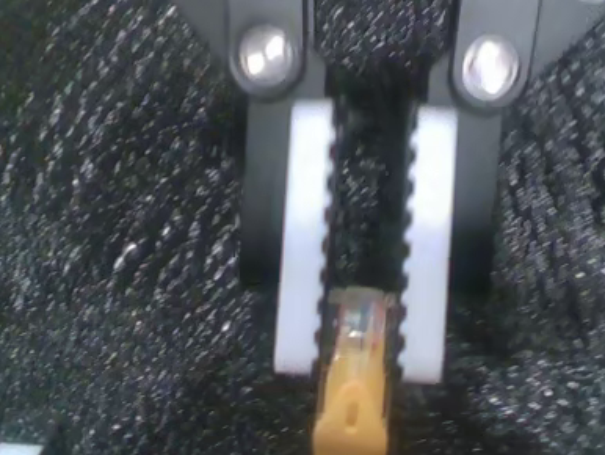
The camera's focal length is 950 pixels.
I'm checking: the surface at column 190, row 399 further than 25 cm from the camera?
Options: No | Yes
Yes
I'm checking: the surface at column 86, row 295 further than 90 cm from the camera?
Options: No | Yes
No
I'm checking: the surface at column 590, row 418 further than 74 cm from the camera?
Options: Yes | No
No
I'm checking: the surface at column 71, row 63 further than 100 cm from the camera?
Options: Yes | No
No
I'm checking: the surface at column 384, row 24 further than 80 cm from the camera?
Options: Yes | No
No
